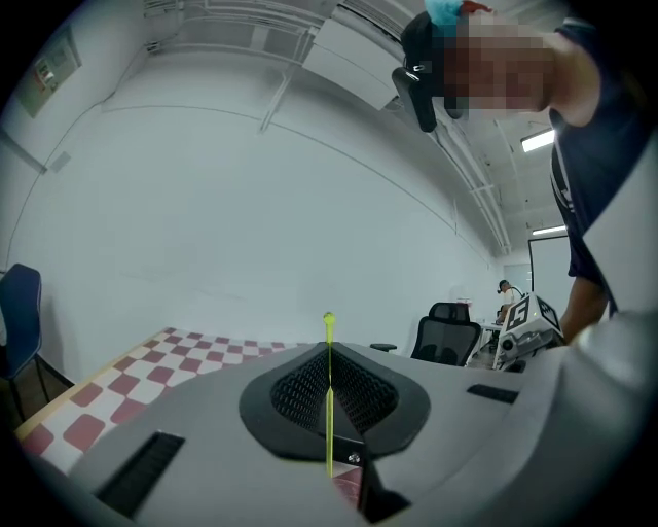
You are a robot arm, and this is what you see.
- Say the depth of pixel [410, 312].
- Approximately 125.1 centimeters
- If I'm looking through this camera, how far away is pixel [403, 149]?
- Approximately 149.5 centimeters
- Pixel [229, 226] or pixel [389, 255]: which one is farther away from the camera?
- Pixel [389, 255]
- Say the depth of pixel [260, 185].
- Approximately 80.6 centimeters
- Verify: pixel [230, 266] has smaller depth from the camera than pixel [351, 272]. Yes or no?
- Yes
